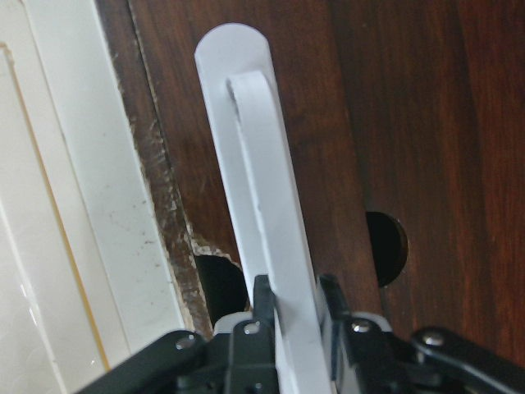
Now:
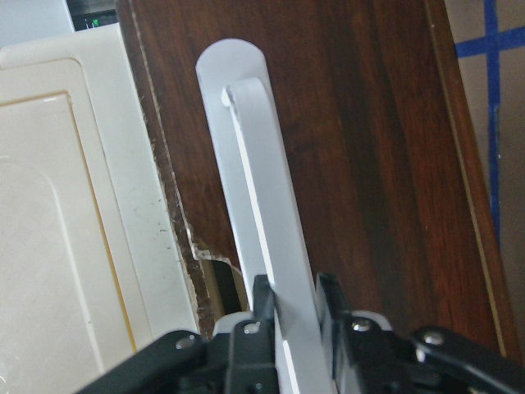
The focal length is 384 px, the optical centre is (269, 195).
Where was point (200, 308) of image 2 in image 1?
hidden
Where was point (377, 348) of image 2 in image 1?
on the gripper
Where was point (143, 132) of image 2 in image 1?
[118, 106]
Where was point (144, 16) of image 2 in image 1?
out of view
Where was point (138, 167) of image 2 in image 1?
[112, 156]
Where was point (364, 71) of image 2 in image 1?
[431, 25]
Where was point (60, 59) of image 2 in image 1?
out of view
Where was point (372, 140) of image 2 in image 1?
[434, 124]
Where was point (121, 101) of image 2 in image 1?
[86, 60]
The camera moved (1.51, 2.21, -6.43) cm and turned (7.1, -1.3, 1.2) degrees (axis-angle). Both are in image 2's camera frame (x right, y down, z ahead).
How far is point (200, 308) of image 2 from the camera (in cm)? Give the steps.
Match in image 1: hidden, so can't triangulate
Depth ≈ 23.3 cm
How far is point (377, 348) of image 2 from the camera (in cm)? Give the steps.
Match in image 1: it moves with the camera, so can't triangulate
Depth ≈ 9.6 cm
